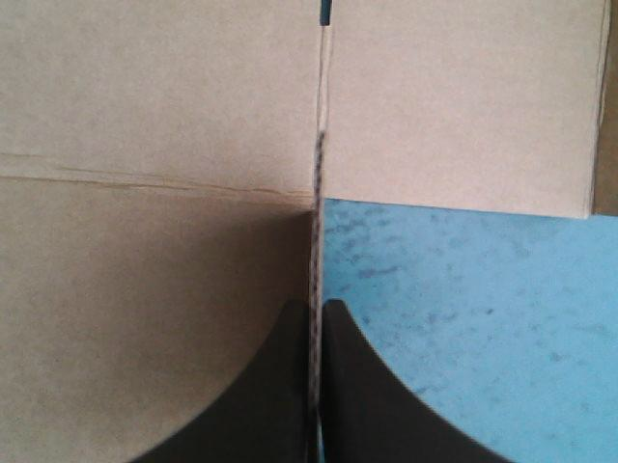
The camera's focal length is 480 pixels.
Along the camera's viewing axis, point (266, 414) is 71 millimetres out.
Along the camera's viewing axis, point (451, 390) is 187 millimetres out.
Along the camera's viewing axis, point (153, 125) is 157 millimetres out.
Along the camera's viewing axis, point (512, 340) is 189 millimetres out.
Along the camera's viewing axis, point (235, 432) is 66 millimetres out.
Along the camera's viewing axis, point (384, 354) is 183 millimetres out.
